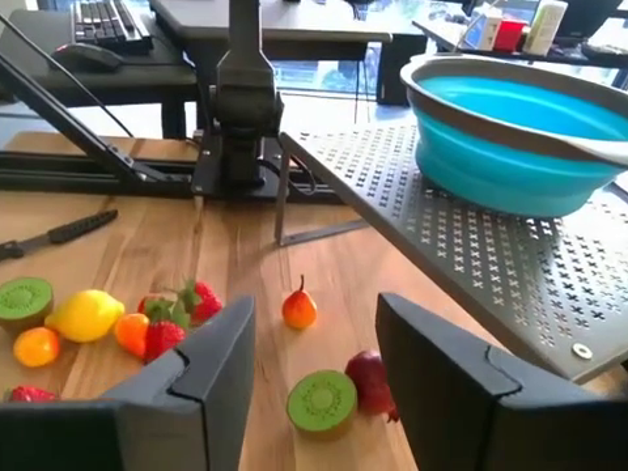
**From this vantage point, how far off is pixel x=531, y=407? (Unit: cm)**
That's 5.6 cm.

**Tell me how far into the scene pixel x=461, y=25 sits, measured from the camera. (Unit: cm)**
Looks like 238.8 cm.

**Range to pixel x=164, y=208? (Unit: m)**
Depth: 0.521 m.

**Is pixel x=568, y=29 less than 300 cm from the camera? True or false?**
True

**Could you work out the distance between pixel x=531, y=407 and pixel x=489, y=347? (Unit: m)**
It's about 0.021 m.

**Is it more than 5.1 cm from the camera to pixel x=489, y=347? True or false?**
True

